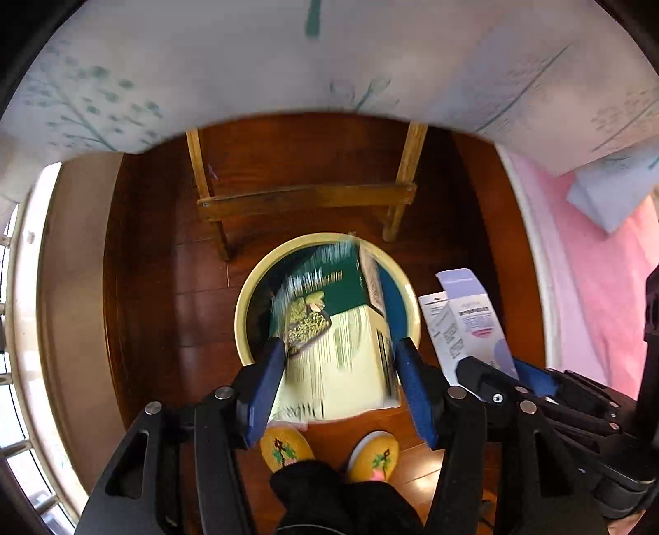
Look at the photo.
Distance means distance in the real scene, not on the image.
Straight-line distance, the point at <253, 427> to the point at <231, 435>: 0.4 inches.
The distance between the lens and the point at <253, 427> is 2.7 inches.
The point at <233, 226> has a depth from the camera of 22.4 inches.
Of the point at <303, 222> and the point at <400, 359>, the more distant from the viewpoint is the point at <303, 222>.
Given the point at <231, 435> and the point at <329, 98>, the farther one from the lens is the point at <329, 98>.
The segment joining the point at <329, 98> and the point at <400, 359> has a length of 5.4 inches.
